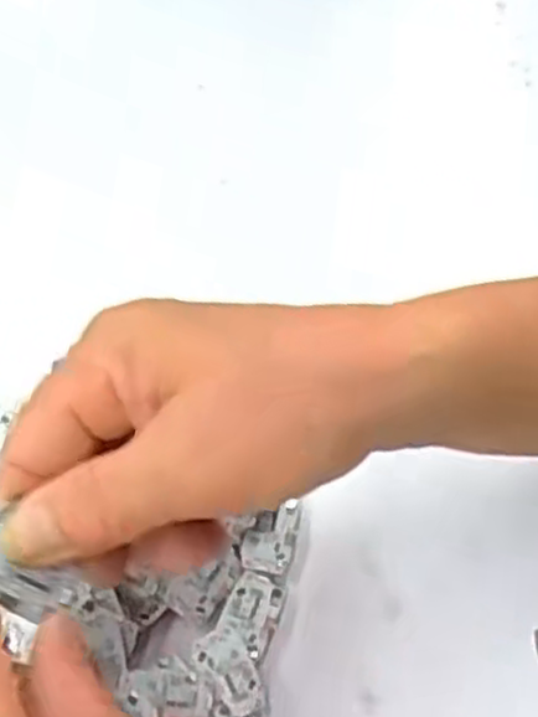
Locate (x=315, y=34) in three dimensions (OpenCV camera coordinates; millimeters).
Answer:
(25, -175, 478)

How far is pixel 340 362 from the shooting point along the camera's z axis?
0.239 m

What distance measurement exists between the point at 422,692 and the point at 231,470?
0.138 meters

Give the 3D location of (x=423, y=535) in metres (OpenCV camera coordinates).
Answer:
(0.057, 0.064, 0.341)

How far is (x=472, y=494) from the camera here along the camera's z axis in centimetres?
34.8

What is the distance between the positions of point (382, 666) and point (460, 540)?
0.175 ft

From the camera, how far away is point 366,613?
329 millimetres

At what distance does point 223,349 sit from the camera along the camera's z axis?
9.17 inches

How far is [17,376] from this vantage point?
378mm

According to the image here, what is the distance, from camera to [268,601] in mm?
330

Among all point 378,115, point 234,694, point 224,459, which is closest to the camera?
point 224,459

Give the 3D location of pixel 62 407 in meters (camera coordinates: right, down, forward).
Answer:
(-0.055, 0.013, 0.244)

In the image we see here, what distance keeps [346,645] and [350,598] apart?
0.051 feet

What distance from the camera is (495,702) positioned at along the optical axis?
0.317 metres

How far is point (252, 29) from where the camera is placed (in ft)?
1.565

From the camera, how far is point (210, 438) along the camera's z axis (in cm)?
22.7

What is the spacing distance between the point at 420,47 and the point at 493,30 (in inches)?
1.63

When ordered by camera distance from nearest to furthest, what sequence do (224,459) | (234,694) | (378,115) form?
(224,459) < (234,694) < (378,115)

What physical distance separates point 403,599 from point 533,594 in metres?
0.047

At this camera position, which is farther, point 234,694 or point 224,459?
point 234,694

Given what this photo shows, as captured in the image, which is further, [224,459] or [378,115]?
[378,115]
